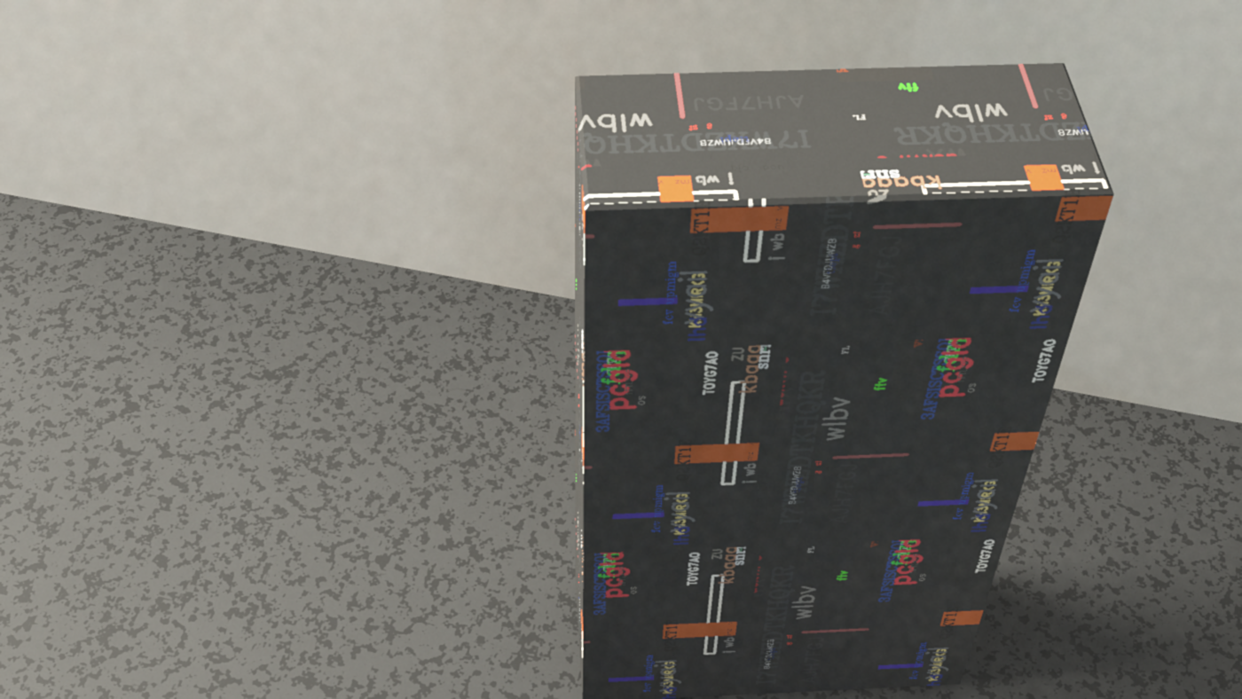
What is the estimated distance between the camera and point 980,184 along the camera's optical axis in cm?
30.3

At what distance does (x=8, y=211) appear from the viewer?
1.751ft

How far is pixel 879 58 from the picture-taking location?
42.3 centimetres

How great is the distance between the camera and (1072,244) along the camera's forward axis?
12.29 inches

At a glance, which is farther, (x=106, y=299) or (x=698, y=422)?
(x=106, y=299)

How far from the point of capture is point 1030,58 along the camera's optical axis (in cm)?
41.3

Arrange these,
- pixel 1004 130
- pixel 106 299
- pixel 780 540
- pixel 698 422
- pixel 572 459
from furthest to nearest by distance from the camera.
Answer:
pixel 106 299, pixel 572 459, pixel 780 540, pixel 698 422, pixel 1004 130

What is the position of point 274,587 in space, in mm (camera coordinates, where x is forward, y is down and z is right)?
(442, 61, -89)

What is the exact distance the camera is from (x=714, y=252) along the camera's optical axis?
0.308 m

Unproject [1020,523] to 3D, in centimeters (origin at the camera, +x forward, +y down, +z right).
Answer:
(46.0, 4.7, 10.7)

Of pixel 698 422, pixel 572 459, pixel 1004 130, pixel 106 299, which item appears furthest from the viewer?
pixel 106 299

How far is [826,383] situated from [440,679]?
143mm

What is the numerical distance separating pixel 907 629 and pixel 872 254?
0.128 meters

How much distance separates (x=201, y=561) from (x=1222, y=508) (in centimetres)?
27.3

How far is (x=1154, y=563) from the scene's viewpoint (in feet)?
1.483

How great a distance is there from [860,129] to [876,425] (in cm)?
6.6

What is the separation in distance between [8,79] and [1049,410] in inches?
12.44

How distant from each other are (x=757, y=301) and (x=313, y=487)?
0.188 metres

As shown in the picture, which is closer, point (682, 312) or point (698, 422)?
point (682, 312)

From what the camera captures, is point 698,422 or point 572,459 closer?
point 698,422

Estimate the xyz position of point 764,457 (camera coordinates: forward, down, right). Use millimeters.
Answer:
(353, 22, 29)

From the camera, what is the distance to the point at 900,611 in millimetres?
399

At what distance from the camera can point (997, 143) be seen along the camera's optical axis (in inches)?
12.24
